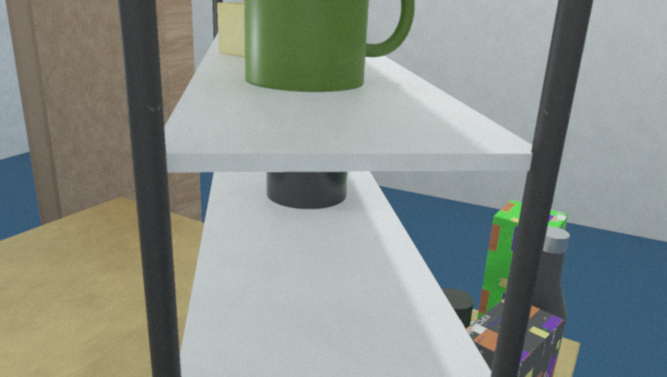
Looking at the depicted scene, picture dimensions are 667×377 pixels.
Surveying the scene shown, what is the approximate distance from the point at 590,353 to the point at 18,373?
6.010 ft

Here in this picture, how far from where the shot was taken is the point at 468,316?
728 millimetres

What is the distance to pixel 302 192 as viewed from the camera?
19.61 inches

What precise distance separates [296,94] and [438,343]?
174 millimetres

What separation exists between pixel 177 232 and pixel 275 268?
704 mm

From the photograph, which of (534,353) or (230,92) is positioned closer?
(230,92)

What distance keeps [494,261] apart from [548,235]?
0.428 ft

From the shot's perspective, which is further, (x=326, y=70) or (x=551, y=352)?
(x=551, y=352)

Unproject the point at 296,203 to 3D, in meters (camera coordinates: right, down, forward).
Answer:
(-0.034, 0.013, 0.502)

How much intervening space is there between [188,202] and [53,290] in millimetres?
780

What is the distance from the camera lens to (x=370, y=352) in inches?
12.36

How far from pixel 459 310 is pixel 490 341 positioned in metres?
0.224

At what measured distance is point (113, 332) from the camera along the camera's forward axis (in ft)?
2.474

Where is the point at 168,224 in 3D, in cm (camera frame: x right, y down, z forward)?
(-6.9, 1.5, 22.8)

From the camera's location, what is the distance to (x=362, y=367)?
0.987 feet

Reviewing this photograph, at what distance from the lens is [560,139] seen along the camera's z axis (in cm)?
23.5

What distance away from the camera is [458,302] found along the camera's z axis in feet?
2.399

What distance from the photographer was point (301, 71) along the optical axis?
1.136 ft

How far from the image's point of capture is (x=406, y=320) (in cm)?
34.6

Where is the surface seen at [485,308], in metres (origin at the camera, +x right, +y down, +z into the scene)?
(0.197, 0.156, 0.711)

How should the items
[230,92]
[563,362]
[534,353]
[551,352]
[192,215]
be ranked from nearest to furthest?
[230,92], [534,353], [551,352], [563,362], [192,215]

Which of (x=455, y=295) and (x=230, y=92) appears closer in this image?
(x=230, y=92)

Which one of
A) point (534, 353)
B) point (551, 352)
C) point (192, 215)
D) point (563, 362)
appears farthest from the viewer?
point (192, 215)
